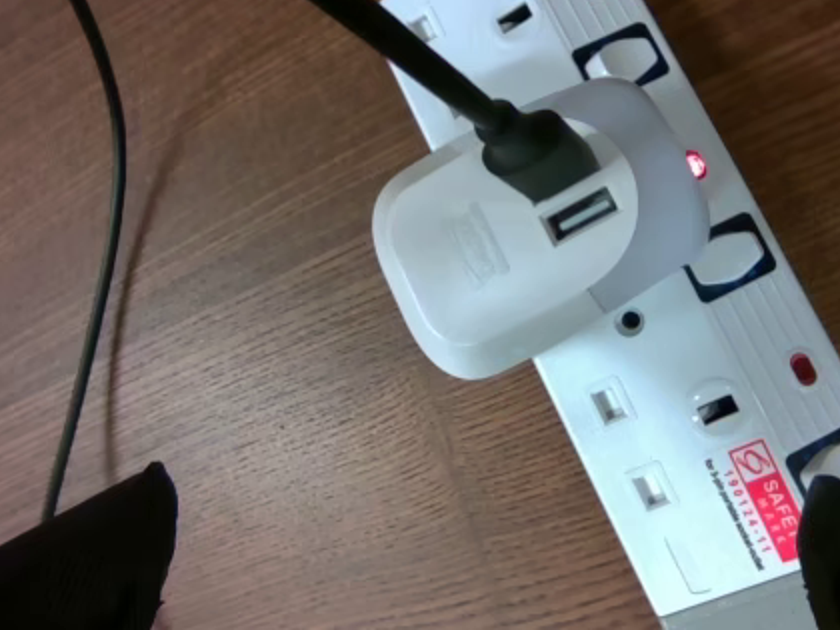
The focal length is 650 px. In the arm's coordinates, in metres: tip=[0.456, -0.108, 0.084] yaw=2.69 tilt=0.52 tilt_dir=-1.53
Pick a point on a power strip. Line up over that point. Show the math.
Power strip: pixel (705, 397)
Spot straight below the gripper: (561, 415)
Offset right in the picture: about 0.035 m
Offset up in the picture: about 0.007 m
Picture right, in the arm's axes = (cos(yaw), sin(yaw)) = (cos(2.69), sin(2.69)) = (-0.900, 0.436)
Picture up, in the arm's axes = (-sin(yaw), cos(yaw)) = (-0.436, -0.900)
Move = offset right * picture right + offset up * picture up = 0.035 * (-0.900, 0.436) + 0.007 * (-0.436, -0.900) = (-0.035, 0.009) m
Target = tip + move = (0.456, -0.108) + (-0.035, 0.009) = (0.421, -0.099) m
Distance to move = sqrt((-0.035)^2 + 0.009^2) = 0.036 m
Lined up already (within 0.02 m)? 0.036 >= 0.02, so no
